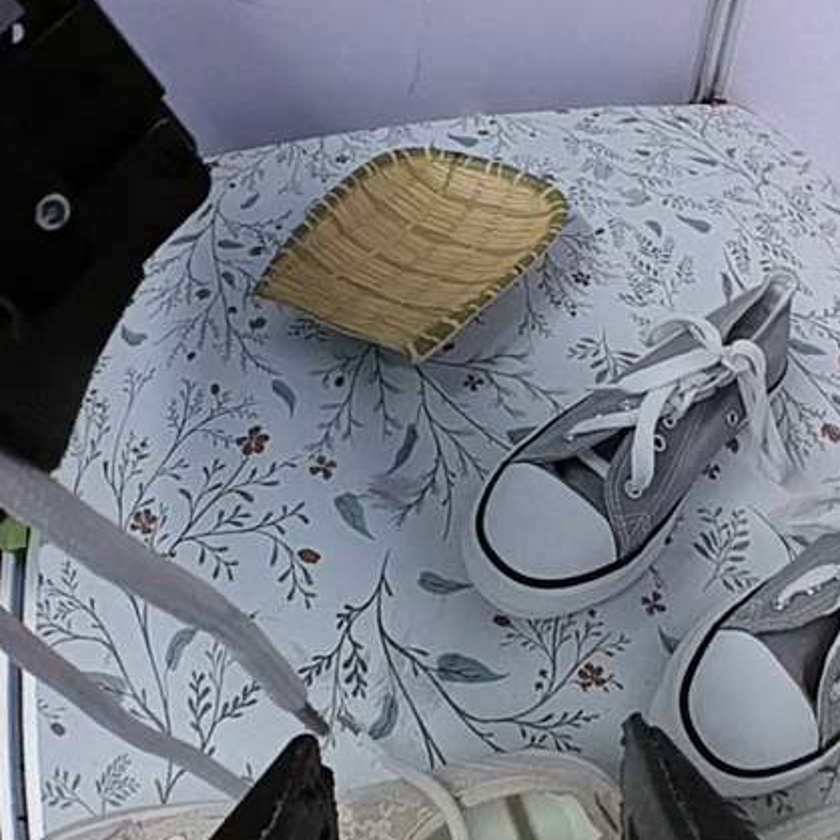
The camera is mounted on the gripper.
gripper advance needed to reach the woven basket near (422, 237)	17.1 in
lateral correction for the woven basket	left: 1.3 in
